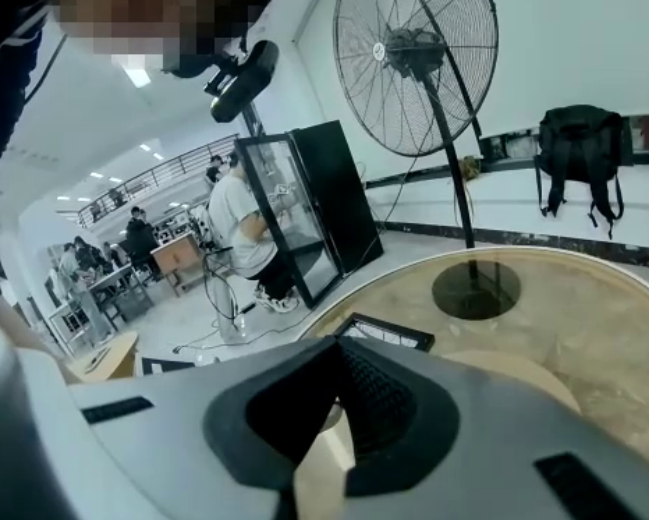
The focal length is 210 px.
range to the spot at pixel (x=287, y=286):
150.9 cm
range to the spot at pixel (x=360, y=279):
150.5 cm
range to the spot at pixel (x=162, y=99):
229.9 cm
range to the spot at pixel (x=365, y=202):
151.4 cm
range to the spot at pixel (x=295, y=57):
208.8 cm
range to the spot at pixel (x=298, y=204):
132.8 cm
